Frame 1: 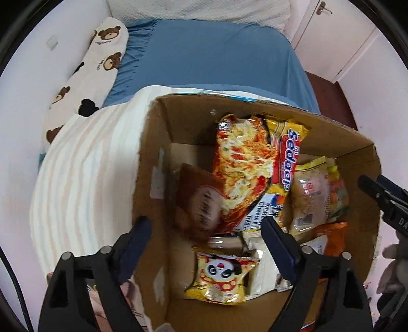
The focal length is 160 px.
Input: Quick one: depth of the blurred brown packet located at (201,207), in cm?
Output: 14
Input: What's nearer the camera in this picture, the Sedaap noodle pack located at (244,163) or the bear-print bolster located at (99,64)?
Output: Sedaap noodle pack
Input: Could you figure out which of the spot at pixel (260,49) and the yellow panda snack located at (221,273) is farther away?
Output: spot at pixel (260,49)
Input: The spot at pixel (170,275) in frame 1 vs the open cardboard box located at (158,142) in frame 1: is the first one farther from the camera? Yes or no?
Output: Yes.
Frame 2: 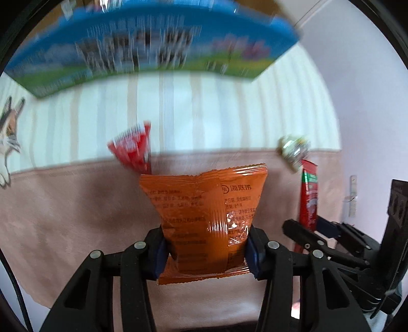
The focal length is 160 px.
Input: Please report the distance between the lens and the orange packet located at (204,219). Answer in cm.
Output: 8
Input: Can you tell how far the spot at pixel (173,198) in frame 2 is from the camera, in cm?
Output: 8
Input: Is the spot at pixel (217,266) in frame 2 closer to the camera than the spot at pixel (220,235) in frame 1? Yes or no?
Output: Yes.
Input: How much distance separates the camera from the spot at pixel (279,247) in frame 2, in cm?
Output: 7
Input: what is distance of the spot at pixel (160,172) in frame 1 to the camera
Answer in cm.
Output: 15
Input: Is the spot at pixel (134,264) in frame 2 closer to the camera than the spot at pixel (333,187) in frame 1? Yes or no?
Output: Yes.
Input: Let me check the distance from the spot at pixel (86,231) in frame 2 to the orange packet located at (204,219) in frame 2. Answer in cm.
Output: 18
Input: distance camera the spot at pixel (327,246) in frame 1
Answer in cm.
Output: 18
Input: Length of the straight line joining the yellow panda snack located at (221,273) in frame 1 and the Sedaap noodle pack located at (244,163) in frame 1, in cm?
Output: 12
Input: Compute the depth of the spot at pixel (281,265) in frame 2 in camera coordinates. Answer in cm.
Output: 6
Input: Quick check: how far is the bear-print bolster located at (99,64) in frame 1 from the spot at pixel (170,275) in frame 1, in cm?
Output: 89
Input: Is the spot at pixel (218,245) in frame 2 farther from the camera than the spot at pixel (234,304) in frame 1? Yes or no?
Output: No.
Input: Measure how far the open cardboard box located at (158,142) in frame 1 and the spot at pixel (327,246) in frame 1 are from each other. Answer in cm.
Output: 28
